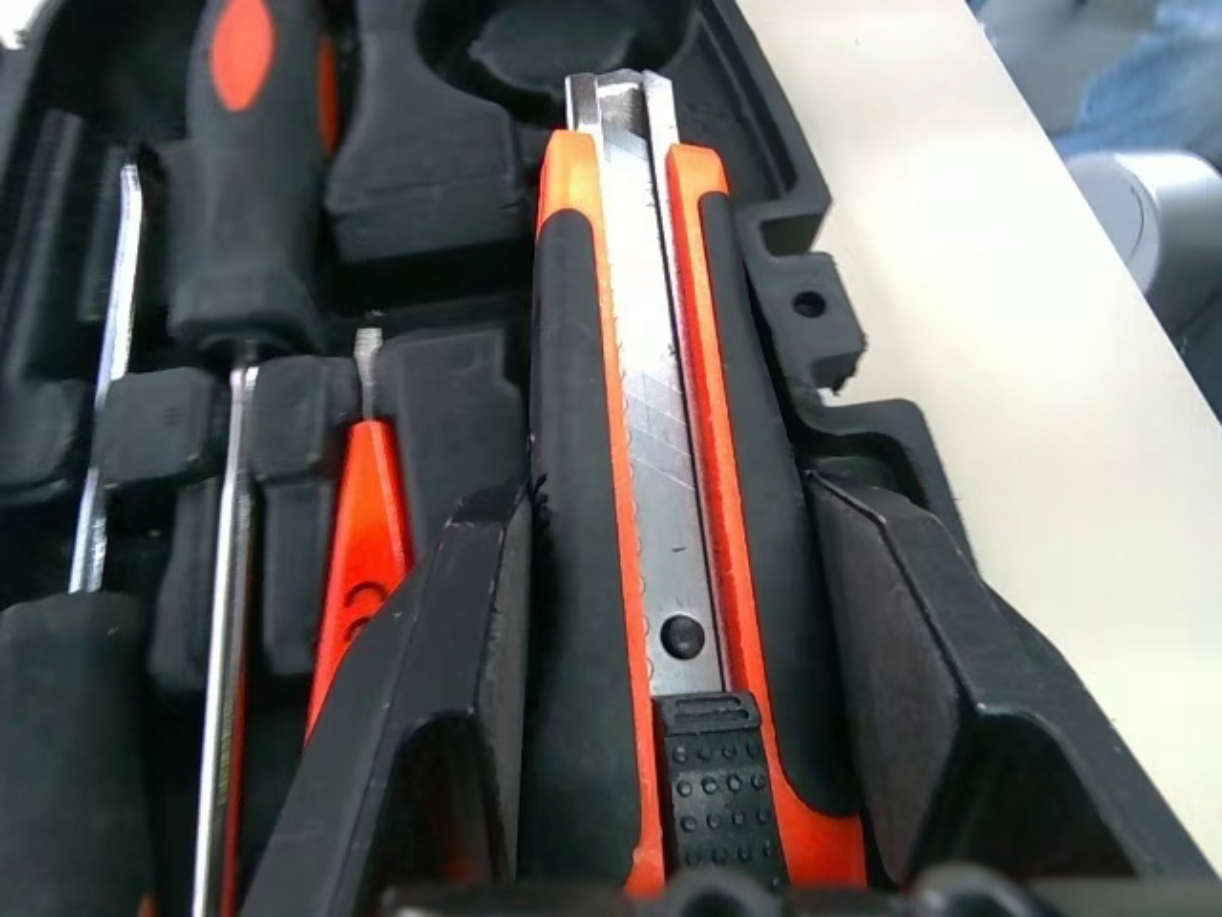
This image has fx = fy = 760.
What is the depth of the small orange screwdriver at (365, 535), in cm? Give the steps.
Physical size ≈ 1.1 cm
Endpoints: (335, 531), (409, 541)
Apparent size = √((409 - 335)² + (541 - 531)²) = 75 px
Distance from the camera = focal length × physical size / apparent size = 760 × 1.1 / 75 = 11.1 cm
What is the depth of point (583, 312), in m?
0.099
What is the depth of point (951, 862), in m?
0.063
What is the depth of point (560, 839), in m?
0.071
